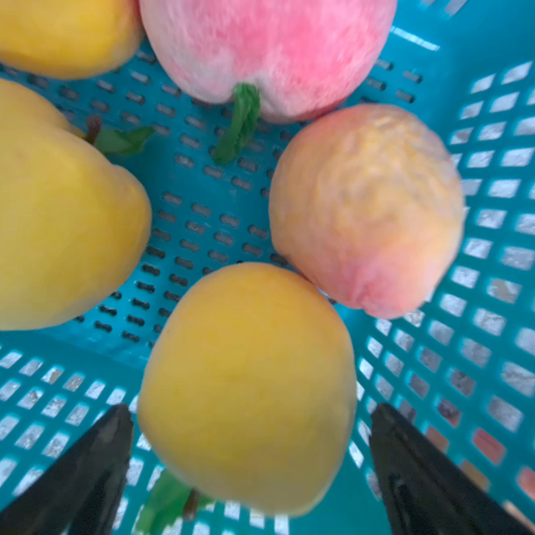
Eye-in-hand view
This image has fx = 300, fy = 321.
How far and in which direction is the wrinkled yellow-orange peach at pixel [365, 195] from the gripper's fingertips? Give it as x, y, z in mm using camera axes x right, y down, z forward.
(32, -66, -10)
